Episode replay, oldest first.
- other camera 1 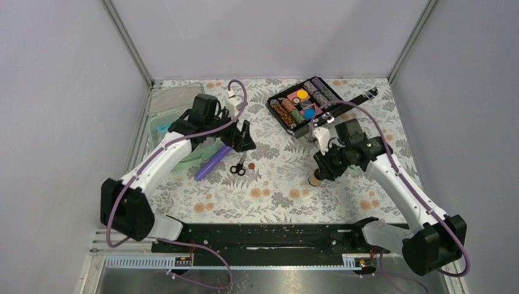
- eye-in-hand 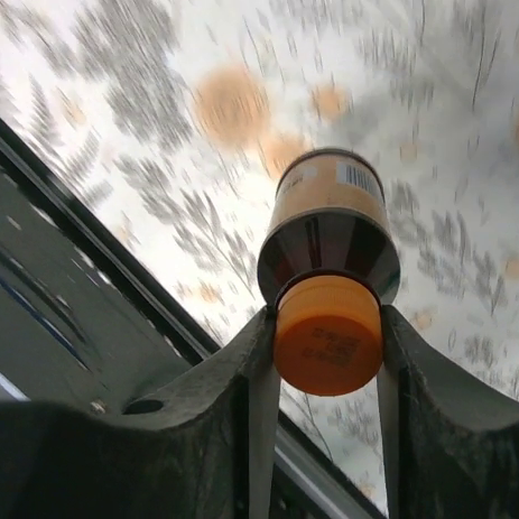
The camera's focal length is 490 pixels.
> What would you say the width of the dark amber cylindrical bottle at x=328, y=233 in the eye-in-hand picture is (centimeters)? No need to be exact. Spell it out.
four centimetres
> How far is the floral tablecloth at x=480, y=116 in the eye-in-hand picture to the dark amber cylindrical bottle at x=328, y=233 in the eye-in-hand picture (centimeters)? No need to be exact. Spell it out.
fifteen centimetres
